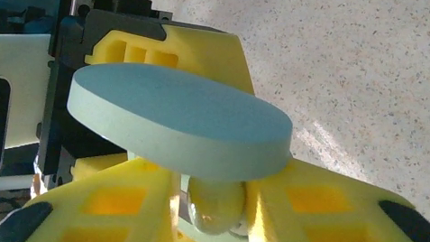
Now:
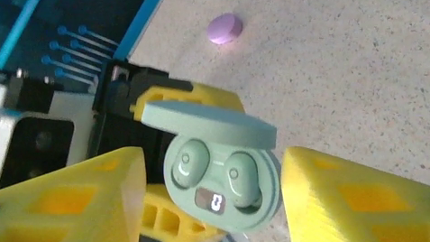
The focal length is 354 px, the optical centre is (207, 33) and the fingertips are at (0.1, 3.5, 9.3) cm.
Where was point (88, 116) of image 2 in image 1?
[42, 64]
